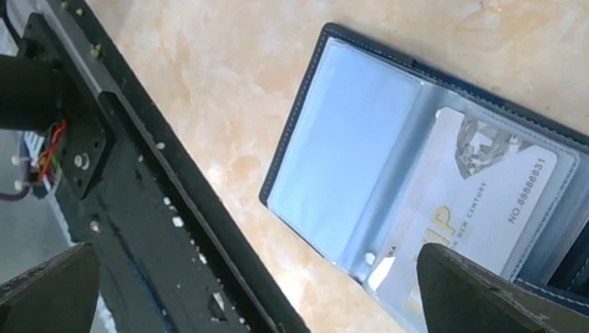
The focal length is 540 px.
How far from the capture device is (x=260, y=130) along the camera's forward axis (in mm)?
309

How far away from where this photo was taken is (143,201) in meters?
0.388

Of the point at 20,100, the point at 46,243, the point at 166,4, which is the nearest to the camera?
the point at 166,4

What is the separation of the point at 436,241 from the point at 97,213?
0.969 ft

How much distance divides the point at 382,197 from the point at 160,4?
233 millimetres

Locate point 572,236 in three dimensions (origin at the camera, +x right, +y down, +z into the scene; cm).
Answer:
(9.7, 2.4, 19.0)

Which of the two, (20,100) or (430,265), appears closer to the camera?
(430,265)

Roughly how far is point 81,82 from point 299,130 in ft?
0.823

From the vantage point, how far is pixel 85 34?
0.465 meters

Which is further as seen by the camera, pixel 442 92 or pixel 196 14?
pixel 196 14

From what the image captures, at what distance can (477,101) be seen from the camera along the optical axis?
0.216m

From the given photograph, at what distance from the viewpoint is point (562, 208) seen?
0.612ft

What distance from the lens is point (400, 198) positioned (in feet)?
0.775

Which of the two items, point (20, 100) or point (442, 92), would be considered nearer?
point (442, 92)

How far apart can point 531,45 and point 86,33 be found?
1.237ft

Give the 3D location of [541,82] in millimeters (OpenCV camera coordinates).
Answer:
(93, -31, 208)

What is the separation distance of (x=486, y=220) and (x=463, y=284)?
91 mm

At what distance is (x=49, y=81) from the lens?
44.4 cm

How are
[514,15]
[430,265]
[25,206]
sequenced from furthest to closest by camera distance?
[25,206] > [514,15] > [430,265]

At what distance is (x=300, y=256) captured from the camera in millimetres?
286

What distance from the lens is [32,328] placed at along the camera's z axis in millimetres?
103

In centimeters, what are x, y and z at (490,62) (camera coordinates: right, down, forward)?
(7.9, -4.2, 22.1)

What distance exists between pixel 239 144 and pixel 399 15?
0.396 ft
